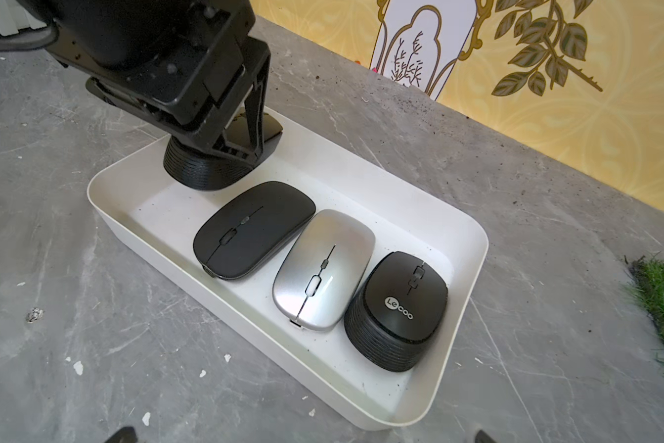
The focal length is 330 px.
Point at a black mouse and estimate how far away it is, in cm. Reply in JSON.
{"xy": [246, 231], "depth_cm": 26.9}
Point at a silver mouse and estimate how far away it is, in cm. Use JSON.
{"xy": [329, 256], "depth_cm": 25.8}
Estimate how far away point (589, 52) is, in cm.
41.9
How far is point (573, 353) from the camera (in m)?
0.264
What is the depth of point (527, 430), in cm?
22.2
